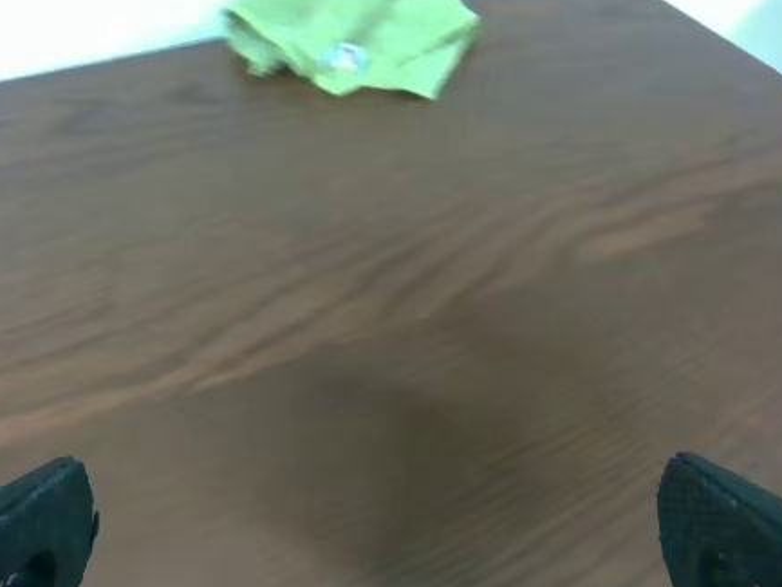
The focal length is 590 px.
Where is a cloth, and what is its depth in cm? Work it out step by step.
Position in the image: (356, 31)
Opposite edges: (224, 24), (473, 34)
Size in pixels = √((473 − 224)² + (34 − 24)²) = 249 px
True size ≈ 20.6 cm
Distance from the camera = focal length × true size / size in pixels = 590 × 20.6 / 249 = 48.8 cm
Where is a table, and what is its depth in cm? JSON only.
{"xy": [519, 291], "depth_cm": 32.8}
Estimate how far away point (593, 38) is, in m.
0.504
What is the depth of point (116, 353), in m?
0.305
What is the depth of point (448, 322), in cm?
31.5
